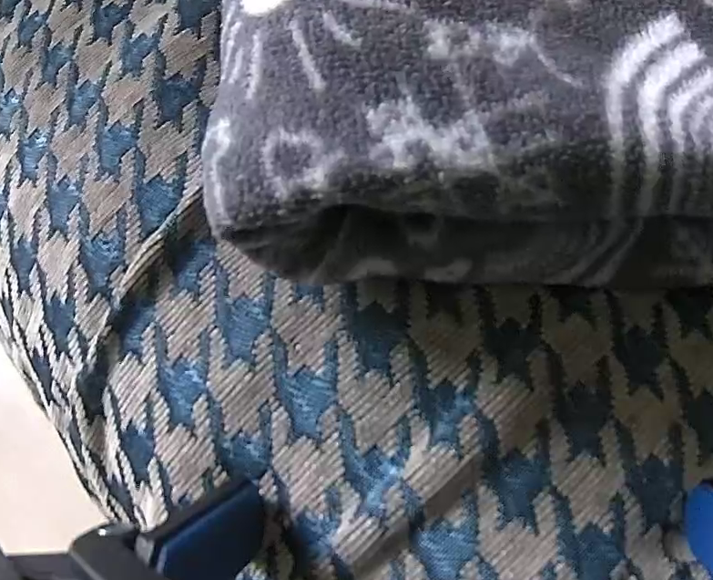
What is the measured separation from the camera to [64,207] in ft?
0.594

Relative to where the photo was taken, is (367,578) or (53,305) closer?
(367,578)

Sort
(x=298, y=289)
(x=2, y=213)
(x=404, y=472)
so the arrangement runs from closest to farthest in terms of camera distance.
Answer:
(x=404, y=472) < (x=298, y=289) < (x=2, y=213)

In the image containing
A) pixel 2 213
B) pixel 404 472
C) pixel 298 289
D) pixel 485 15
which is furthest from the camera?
pixel 2 213

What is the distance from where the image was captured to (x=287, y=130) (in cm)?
11.7

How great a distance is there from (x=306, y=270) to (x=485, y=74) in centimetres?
5.2

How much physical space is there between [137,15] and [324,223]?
12.6 cm

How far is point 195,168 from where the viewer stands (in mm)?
177

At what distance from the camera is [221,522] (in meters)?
0.118

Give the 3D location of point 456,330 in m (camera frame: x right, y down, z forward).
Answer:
(0.023, 0.009, 0.155)

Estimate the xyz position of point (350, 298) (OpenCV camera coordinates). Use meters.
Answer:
(-0.002, 0.002, 0.161)

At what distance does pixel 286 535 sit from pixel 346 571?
16mm

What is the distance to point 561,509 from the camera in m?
0.135

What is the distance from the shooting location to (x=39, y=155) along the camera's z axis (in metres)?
0.188

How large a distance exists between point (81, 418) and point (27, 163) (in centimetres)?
7.8

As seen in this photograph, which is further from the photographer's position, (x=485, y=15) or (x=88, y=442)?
(x=88, y=442)

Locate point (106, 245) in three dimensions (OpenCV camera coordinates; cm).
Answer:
(-6.8, -1.2, 17.4)

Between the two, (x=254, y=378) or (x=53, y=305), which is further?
(x=53, y=305)

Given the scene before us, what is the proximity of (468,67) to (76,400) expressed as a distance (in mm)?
133

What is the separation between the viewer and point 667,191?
11.1cm

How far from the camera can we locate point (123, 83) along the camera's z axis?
0.619 ft

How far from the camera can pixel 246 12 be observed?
0.129 metres

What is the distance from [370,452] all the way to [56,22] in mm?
175
